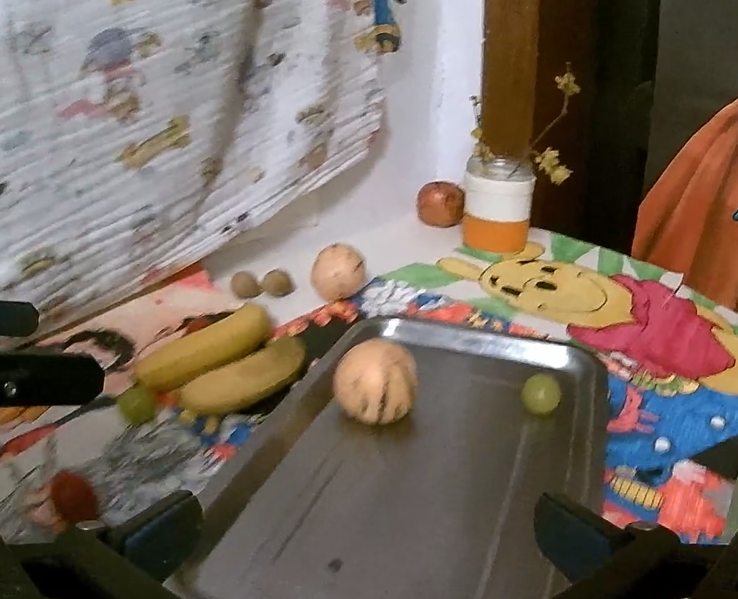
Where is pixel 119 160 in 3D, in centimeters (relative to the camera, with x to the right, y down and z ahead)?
(-21.0, -12.4, 39.3)

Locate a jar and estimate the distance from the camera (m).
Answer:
(498,208), 0.574 m

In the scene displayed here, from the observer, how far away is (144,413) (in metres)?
0.322

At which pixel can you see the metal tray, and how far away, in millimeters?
(431, 503), 265 millimeters

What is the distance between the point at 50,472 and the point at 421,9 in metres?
0.664

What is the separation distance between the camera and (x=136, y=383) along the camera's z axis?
1.122ft

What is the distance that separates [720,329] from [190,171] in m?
0.547

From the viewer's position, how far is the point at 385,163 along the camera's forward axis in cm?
66.5

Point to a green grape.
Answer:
(541, 394)

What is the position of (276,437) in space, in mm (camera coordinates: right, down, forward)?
(-56, 83, 303)

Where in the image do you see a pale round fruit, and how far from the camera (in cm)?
[376,382], 31.2 cm

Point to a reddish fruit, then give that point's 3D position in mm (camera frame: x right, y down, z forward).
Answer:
[439, 203], at (92, -127, 666)

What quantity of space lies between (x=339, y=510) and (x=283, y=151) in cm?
37.5

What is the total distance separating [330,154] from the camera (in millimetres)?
561

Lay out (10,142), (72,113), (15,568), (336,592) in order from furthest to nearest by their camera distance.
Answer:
(72,113) → (10,142) → (336,592) → (15,568)

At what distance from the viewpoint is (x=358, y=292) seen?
509 millimetres

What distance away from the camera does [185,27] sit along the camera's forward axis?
1.269 feet

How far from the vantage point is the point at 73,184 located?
1.215ft

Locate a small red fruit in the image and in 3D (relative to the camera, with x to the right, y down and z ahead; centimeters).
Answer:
(76,494), at (-16.1, 10.1, 23.4)

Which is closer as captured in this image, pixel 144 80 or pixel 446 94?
pixel 144 80

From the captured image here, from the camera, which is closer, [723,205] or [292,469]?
[292,469]

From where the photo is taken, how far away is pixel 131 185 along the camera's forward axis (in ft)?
1.342

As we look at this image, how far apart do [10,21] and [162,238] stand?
0.824ft
